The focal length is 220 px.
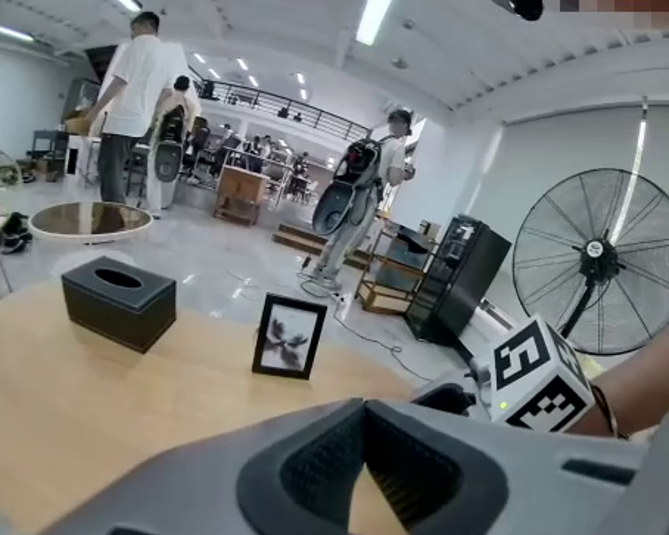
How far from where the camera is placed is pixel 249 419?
293 mm

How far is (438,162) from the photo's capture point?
3.195m

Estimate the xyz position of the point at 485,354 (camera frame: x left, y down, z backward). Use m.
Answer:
(-0.150, 0.086, -0.181)

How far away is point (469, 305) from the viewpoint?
1636 mm

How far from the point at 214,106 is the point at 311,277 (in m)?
5.923

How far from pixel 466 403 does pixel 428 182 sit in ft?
12.576

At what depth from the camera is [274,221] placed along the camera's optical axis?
11.844ft

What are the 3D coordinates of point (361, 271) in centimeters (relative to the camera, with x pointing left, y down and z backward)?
(-38.4, 5.9, -313.2)

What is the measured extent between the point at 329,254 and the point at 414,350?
1.150 meters

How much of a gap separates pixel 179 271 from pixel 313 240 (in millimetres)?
2024

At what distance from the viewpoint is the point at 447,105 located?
291.0 cm

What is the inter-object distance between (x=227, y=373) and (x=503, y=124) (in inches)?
138.48

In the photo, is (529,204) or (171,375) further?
(529,204)

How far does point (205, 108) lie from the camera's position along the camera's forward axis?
4.950m

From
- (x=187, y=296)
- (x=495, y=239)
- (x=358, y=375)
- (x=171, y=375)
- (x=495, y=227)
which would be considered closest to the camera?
(x=171, y=375)

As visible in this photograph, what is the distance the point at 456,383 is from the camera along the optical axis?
0.682 ft

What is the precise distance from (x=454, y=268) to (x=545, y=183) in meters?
1.263

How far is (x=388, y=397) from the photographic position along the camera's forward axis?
1.363 feet

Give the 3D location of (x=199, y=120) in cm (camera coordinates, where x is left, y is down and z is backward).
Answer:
(240.8, -260.4, -332.4)

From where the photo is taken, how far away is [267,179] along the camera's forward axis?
3209mm

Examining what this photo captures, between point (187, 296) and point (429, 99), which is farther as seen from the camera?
point (429, 99)

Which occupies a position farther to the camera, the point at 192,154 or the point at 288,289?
the point at 192,154

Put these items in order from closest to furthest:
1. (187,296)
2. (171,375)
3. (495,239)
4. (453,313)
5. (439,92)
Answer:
(171,375)
(187,296)
(495,239)
(453,313)
(439,92)
